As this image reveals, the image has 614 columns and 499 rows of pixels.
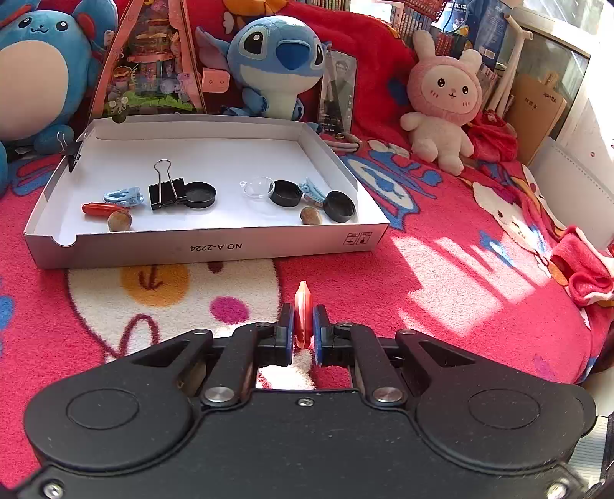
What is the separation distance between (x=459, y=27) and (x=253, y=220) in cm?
73.5

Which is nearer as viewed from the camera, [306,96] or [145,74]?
[145,74]

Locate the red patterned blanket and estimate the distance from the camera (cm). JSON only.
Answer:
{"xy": [441, 268], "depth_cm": 28.4}

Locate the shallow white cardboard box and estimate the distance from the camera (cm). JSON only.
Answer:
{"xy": [207, 245], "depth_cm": 19.4}

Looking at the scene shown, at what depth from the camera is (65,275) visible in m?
0.154

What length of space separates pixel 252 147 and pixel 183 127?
9.8 centimetres

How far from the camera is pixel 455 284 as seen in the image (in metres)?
0.272

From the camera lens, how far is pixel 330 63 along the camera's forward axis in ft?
1.466

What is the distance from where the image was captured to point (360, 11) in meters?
0.463

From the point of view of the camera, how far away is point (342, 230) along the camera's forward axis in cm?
23.5

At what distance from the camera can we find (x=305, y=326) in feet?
0.436

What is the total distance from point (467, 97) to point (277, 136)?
406 millimetres

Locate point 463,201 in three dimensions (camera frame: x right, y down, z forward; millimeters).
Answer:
(275, -70, 441)

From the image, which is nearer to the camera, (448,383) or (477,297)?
(448,383)

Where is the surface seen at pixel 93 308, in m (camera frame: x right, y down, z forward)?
(-0.141, 0.045, 0.148)

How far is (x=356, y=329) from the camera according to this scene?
0.102 metres

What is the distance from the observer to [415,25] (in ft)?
1.560

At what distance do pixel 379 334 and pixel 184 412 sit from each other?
0.181 m

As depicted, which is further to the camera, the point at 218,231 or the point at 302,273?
the point at 302,273
